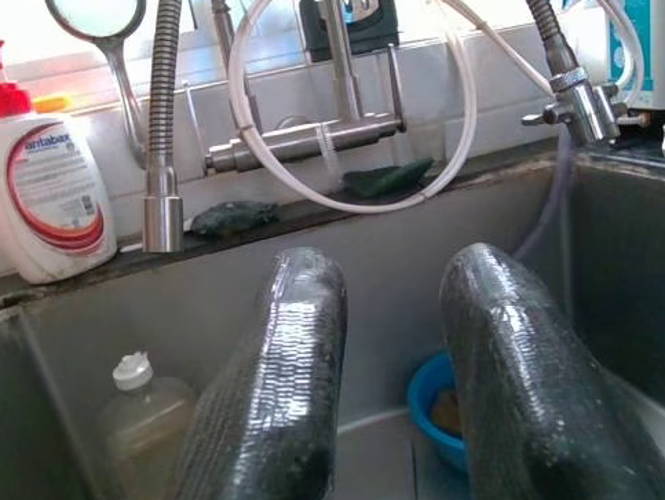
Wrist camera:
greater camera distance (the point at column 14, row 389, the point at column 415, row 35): The point at column 415, row 35
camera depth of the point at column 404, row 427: 53.5 cm
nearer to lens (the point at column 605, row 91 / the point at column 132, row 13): The point at column 605, row 91
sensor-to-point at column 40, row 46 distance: 55.2 cm
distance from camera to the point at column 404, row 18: 53.6 cm
